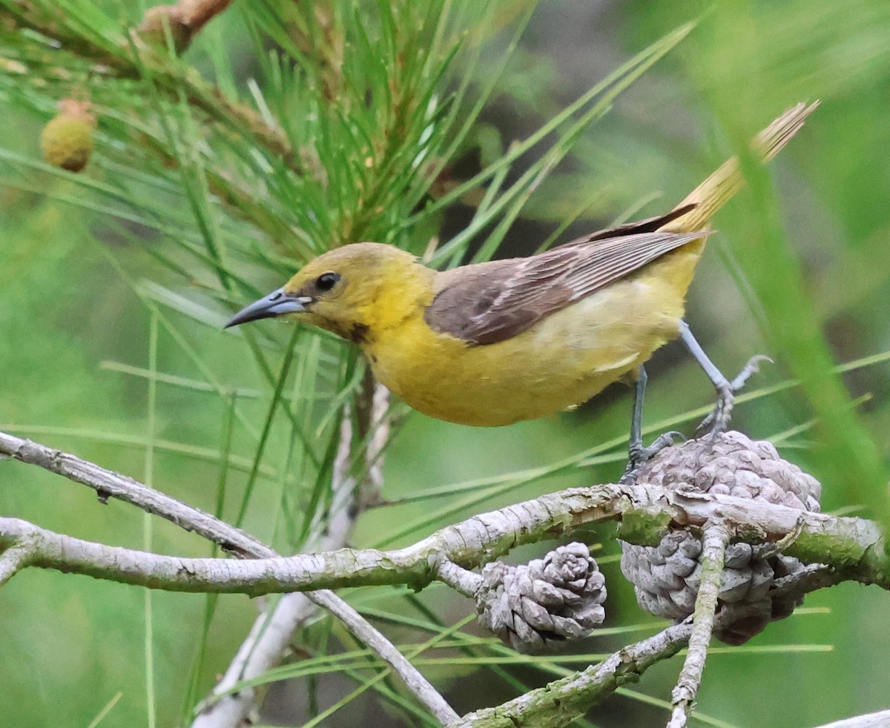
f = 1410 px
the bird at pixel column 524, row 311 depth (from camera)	352 millimeters
